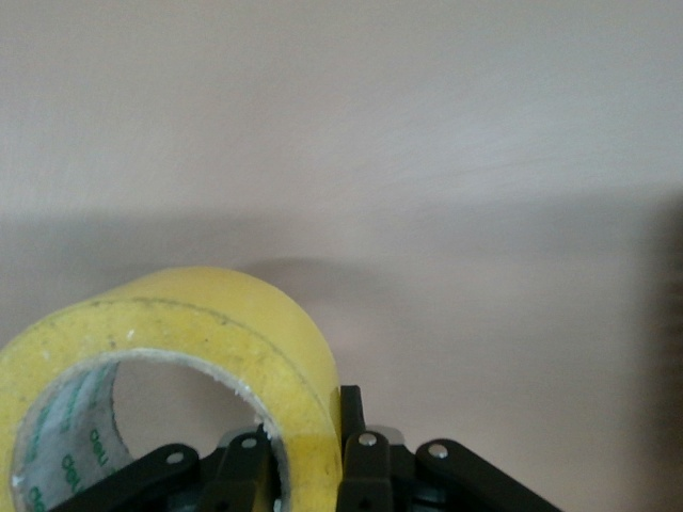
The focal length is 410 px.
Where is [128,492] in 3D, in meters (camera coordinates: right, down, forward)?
(-0.050, 0.055, 0.095)

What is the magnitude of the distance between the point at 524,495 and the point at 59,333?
12.2cm

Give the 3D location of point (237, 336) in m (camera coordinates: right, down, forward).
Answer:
(-0.029, 0.021, 0.112)

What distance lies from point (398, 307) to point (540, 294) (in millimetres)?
78

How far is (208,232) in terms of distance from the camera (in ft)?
0.651

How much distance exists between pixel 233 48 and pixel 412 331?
16.2cm

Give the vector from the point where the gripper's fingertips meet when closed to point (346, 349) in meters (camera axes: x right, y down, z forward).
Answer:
(0.012, -0.012, 0.049)

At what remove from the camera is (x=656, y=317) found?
22.8 cm

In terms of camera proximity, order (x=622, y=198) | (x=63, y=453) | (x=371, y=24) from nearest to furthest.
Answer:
(x=63, y=453), (x=371, y=24), (x=622, y=198)

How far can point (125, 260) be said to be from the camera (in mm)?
196

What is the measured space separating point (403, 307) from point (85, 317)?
145mm

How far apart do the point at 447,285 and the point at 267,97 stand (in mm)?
128

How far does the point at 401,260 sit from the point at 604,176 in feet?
0.381

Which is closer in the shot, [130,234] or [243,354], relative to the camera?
[243,354]

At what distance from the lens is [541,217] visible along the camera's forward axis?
21.5 cm

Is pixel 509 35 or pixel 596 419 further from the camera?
pixel 596 419

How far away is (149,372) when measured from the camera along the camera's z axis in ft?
0.669

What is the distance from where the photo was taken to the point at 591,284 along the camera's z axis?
22.2cm

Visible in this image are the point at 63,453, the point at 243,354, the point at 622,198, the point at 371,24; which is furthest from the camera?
the point at 622,198

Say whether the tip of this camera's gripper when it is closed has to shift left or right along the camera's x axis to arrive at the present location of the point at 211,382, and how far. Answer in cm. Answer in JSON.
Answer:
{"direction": "left", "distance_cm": 5.6}

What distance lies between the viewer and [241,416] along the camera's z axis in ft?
0.696

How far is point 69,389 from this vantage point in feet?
0.429

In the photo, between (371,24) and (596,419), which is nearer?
(371,24)

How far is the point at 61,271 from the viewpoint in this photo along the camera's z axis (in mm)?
194

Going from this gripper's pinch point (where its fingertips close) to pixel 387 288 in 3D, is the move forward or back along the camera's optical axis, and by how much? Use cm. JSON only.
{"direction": "forward", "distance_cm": 4.8}

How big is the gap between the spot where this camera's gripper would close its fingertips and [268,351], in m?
0.062

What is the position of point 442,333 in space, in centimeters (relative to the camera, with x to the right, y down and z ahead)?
(5.2, 4.0, 21.8)
